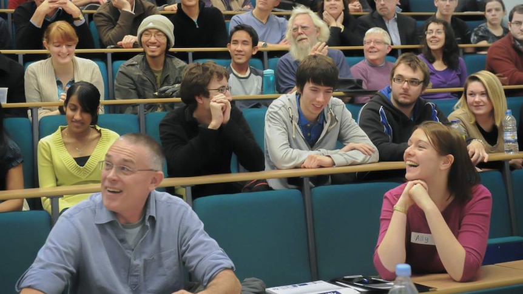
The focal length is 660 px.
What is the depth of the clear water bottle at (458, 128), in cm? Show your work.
Edges: (450, 121), (466, 137)
True size ≈ 11.6 cm
Size in the image = √((466 - 450)² + (137 - 121)²) = 23 px
Depth = focal length × true size / size in the image = 660 × 11.6 / 23 = 332.9 cm
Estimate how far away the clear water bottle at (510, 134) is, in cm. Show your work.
Edges: (507, 109), (511, 154)
True size ≈ 23.3 cm
Size in the image = √((511 - 507)² + (154 - 109)²) = 45 px
Depth = focal length × true size / size in the image = 660 × 23.3 / 45 = 341.7 cm
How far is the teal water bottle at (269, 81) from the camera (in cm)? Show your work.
Edges: (269, 68), (269, 94)
True size ≈ 15.8 cm
Size in the image = 94 - 68 = 26 px
Depth = focal length × true size / size in the image = 660 × 15.8 / 26 = 401.1 cm
